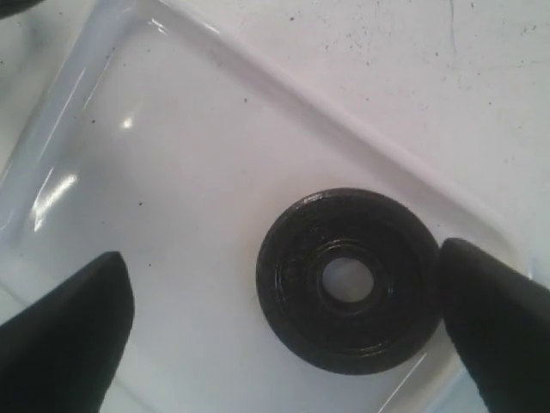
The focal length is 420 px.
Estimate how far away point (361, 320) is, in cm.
20.0
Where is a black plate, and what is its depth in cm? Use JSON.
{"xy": [348, 280], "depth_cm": 20.9}
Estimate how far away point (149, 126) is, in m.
0.231
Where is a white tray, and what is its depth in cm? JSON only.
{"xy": [172, 163], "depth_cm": 22.9}
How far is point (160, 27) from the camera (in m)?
0.228
